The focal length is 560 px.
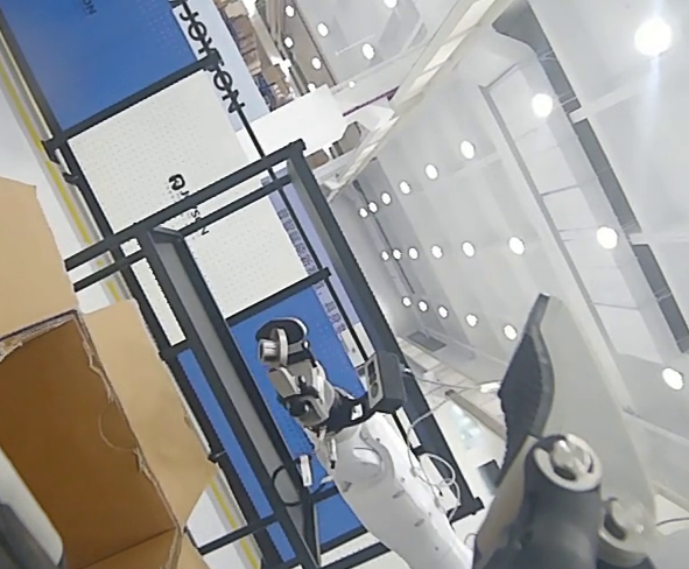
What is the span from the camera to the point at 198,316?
116.2cm

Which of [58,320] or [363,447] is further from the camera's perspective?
[363,447]

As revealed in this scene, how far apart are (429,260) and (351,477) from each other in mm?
6547

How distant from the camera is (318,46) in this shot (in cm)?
646.6

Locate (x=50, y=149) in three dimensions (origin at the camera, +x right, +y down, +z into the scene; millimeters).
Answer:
(-1686, -780, 3004)

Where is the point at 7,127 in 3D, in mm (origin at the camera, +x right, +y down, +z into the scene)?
(-1735, -816, 2653)

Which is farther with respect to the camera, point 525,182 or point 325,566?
point 525,182

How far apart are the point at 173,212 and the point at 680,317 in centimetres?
588.3

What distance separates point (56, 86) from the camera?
3027 millimetres

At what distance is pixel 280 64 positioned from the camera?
6345 millimetres

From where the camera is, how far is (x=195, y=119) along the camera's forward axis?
10.160 feet

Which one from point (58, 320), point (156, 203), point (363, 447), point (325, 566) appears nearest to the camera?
point (58, 320)

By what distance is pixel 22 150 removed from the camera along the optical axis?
2724 mm

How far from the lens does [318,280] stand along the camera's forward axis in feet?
10.644

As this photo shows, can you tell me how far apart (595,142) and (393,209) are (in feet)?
7.623

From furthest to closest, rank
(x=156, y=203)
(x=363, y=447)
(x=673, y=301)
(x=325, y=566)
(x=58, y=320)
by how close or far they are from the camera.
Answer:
1. (x=673, y=301)
2. (x=156, y=203)
3. (x=325, y=566)
4. (x=363, y=447)
5. (x=58, y=320)

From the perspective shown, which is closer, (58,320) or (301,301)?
(58,320)

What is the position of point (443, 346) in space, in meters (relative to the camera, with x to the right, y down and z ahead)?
(1.206, 0.767, 7.121)

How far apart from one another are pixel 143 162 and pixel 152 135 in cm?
16.1

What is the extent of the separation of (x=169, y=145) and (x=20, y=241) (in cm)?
290.1

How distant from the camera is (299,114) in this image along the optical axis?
5.662m

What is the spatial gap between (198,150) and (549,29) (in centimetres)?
391.7

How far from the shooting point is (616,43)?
197.79 inches
